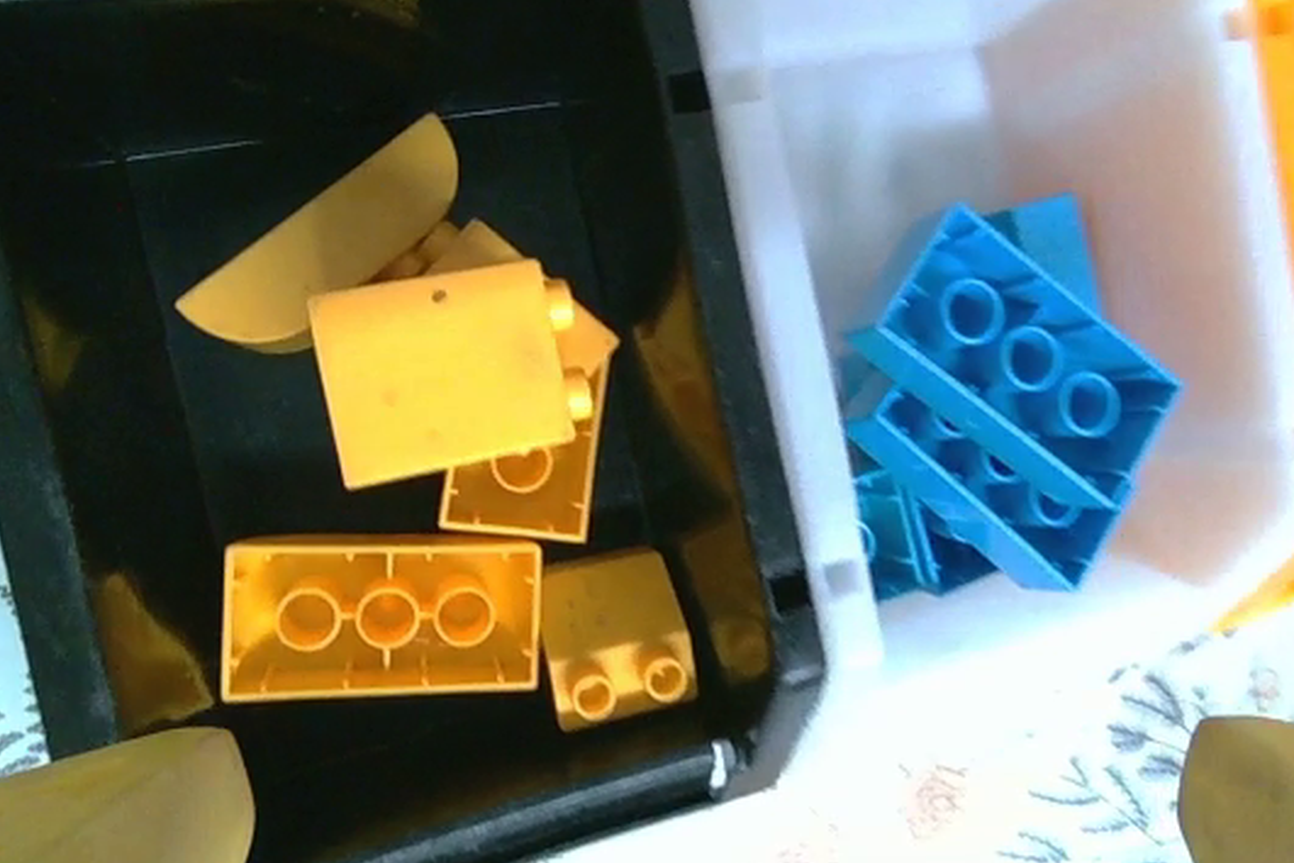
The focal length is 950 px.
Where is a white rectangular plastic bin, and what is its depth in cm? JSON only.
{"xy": [988, 40], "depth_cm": 26.1}
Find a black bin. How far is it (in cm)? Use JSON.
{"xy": [132, 101], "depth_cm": 18.5}
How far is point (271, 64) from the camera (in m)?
0.181
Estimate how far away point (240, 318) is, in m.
0.185
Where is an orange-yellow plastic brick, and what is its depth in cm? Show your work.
Pixel: (332, 617)
Opposite edges: (225, 619), (537, 619)
Span in the image = 537 - 225 = 312 px
Real span ≈ 6.3 cm
Depth = focal length × real span / span in the image = 950 × 6.3 / 312 = 19.2 cm
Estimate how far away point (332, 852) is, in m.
0.179
